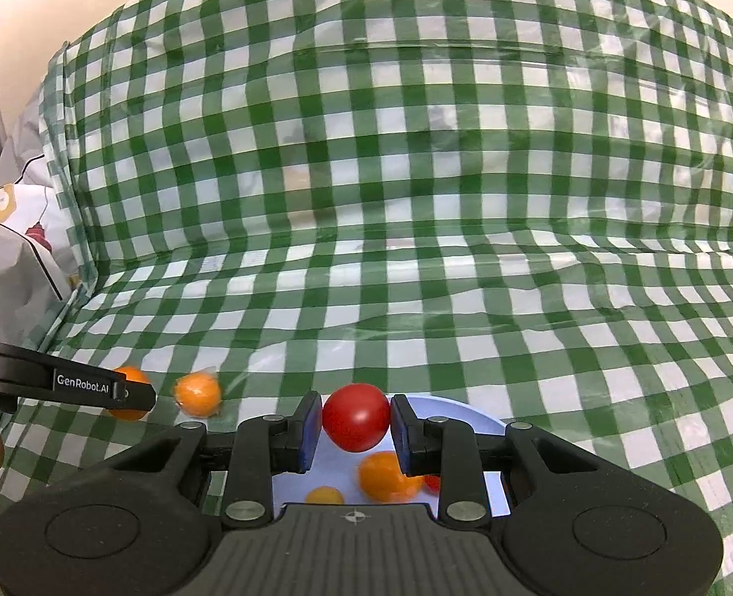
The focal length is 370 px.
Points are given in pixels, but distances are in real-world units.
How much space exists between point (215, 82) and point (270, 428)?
45.1cm

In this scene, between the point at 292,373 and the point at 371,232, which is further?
the point at 371,232

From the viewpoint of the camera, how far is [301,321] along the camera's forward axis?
1.202 ft

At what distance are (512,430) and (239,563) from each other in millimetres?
73

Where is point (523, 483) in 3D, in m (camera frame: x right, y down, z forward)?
(0.034, 0.040, 0.069)

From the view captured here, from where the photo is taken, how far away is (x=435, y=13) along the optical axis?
347 millimetres

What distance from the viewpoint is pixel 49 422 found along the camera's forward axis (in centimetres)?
26.3

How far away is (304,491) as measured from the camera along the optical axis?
0.22 metres

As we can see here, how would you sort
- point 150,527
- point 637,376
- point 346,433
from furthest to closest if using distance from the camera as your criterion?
point 637,376 > point 346,433 > point 150,527

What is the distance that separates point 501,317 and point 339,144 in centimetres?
27.2

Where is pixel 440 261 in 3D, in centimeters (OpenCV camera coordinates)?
(8.0, -4.0, 40.3)

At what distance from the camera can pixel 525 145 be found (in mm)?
405

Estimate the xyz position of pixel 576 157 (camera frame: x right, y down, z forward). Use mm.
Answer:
(269, -182, 402)

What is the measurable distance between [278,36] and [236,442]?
1.501 feet

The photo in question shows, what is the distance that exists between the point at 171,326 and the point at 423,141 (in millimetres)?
361

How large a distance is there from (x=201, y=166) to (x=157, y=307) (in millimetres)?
191

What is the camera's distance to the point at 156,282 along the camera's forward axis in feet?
1.48

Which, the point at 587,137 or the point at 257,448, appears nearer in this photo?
the point at 257,448

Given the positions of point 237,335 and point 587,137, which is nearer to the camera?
point 237,335

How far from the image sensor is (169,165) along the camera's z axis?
16.99 inches

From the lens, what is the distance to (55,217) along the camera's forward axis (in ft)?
1.31

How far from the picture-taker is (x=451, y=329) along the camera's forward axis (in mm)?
334

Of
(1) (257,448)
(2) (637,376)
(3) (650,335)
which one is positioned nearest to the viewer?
(1) (257,448)
